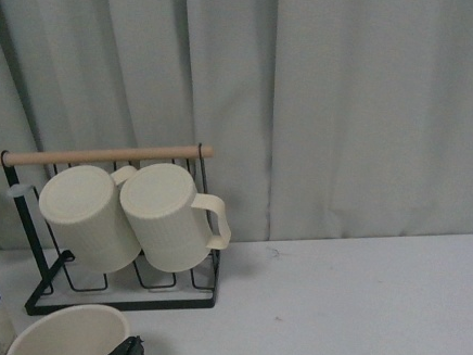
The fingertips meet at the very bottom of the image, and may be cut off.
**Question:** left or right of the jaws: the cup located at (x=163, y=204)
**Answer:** Left

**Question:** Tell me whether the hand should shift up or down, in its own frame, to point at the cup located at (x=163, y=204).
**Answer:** Down

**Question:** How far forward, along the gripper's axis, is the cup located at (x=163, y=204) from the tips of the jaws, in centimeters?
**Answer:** 30.6cm

